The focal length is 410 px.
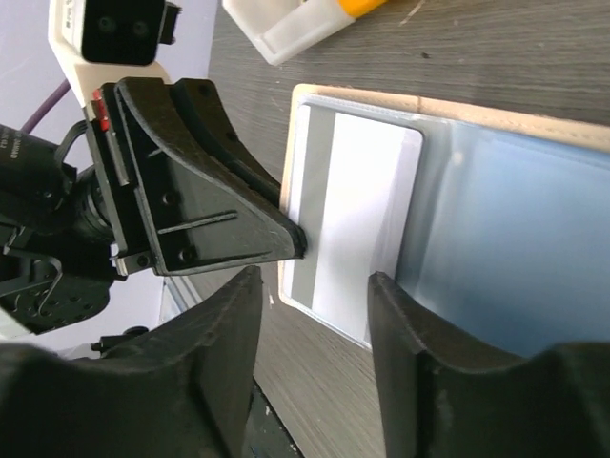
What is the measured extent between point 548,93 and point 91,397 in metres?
0.223

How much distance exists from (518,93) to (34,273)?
1.071 ft

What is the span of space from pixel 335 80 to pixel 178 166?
189mm

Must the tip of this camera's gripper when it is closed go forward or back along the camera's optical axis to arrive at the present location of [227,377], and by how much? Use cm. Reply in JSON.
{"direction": "back", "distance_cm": 5.5}

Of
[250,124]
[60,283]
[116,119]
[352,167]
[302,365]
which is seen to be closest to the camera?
[352,167]

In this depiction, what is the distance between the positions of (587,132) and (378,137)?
0.062 meters

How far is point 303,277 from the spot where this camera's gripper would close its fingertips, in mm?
33

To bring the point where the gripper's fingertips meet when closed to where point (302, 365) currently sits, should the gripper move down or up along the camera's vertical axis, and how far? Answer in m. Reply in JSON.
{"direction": "down", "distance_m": 0.108}

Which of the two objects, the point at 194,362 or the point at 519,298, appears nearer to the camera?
the point at 194,362

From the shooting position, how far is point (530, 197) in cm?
9.9

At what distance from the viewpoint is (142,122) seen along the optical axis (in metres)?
0.197

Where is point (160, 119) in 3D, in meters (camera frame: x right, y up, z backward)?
(-0.070, 0.053, -0.202)

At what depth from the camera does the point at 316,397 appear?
35.7cm

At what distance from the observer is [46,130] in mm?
613

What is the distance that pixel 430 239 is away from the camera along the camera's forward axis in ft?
0.422

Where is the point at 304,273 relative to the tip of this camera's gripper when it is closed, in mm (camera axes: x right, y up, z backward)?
(-3, -2, -31)

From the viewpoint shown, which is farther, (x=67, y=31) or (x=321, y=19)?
(x=321, y=19)

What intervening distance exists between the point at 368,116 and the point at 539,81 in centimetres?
11.7

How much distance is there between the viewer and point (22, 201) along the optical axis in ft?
0.804

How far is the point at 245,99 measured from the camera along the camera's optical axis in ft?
1.654

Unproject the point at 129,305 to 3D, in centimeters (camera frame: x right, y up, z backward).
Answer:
(-32.8, -14.3, -78.0)

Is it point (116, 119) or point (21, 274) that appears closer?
point (116, 119)

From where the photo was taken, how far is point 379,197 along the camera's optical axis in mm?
141

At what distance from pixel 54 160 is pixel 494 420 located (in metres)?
0.276

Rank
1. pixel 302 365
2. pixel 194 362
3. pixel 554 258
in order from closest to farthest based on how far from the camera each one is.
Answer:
pixel 194 362
pixel 554 258
pixel 302 365

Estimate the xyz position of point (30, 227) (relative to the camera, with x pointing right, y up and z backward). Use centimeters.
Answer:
(-16.7, 0.1, -25.7)

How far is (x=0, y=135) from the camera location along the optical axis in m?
0.239
